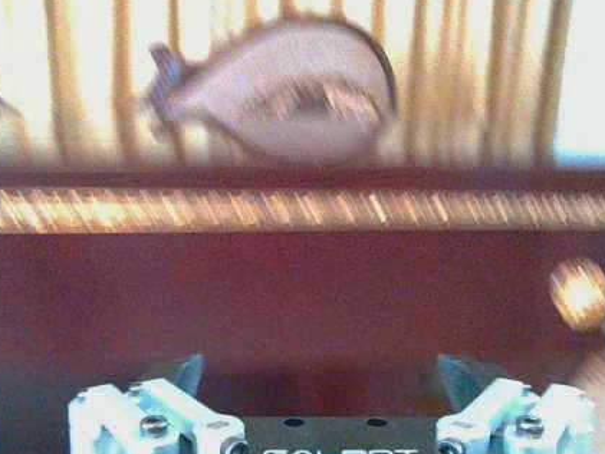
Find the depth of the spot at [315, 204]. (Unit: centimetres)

Maybe 37 cm.

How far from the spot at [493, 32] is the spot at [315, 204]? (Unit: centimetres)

Around 244 cm.

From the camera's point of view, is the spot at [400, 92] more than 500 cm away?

no

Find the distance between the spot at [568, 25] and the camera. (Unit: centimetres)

It's 253 cm away.

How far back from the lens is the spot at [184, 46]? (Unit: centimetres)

Roughly 232 cm.

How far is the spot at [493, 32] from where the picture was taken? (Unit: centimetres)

Maybe 250 cm.

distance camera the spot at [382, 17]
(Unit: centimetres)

The spot at [382, 17] sits about 245 cm away.

